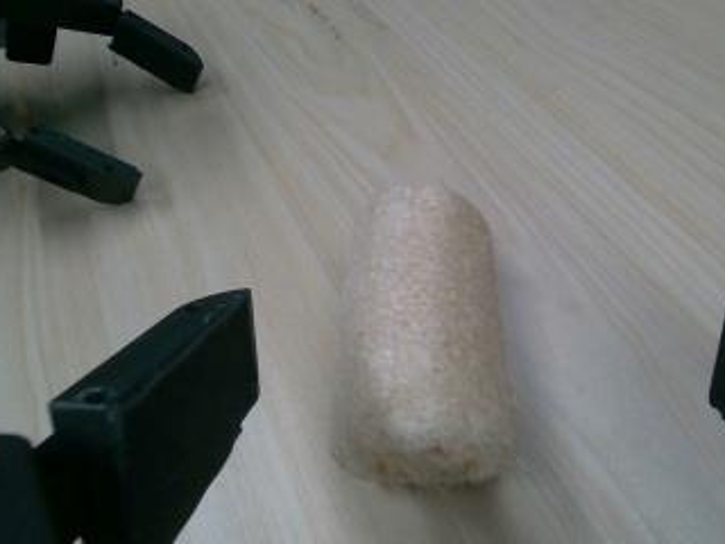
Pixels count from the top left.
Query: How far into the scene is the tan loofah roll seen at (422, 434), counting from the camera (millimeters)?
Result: 109 millimeters
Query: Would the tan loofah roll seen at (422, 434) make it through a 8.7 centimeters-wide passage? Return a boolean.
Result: True
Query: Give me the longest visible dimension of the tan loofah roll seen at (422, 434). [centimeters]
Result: 8.5 centimeters
